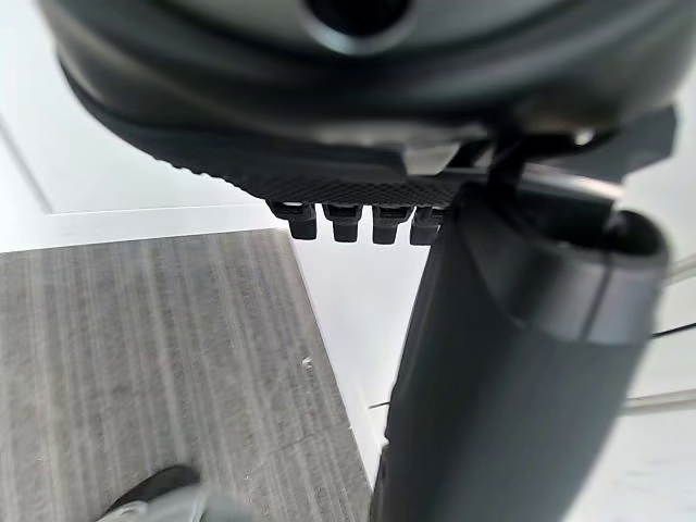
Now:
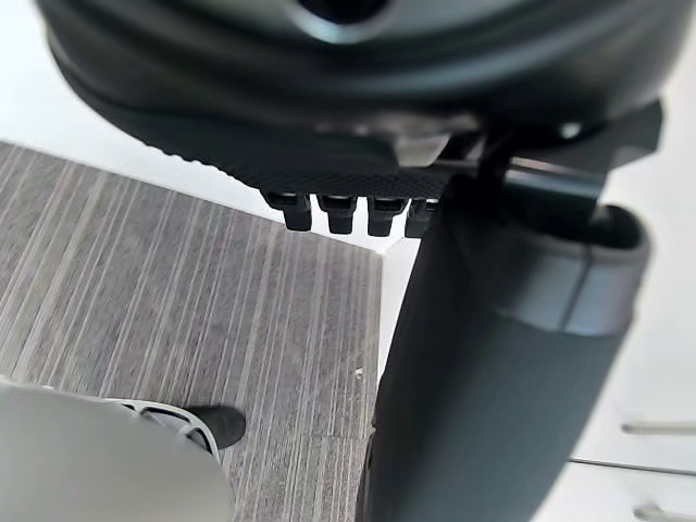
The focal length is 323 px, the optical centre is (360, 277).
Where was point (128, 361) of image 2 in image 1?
[27, 473]
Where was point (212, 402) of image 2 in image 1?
[150, 472]
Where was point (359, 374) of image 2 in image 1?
[308, 363]
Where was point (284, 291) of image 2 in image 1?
[186, 315]
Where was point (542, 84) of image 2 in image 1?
on the gripper
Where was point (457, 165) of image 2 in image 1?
on the gripper
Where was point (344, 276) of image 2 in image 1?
[251, 269]
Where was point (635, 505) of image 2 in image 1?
hidden
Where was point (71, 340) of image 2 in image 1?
out of view
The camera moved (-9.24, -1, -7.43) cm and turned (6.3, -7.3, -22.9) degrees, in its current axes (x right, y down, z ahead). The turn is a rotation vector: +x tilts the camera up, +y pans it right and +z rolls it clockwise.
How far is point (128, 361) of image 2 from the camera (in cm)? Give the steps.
Match in image 1: (27, 473)
Lens distortion: too large to triangulate
Estimated depth ~ 53.9 cm
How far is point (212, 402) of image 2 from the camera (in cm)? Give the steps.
Match in image 1: (150, 472)
Lens distortion: small
With the camera's turn undone = (150, 472) rotated by (-6.3, 7.3, 22.9) degrees = (131, 414)
Shift in x = 131 - 212 = -81 px
Pixels from centre = 131 - 360 = -229 px
Depth = (focal length * move right - pixels from centre * move ahead) / shift = (323 * (-9.24) - (-229) * (-7.43)) / (-81) = (-2984.52 - 1701.47) / (-81) = -4685.99 / (-81) = 57.9 cm
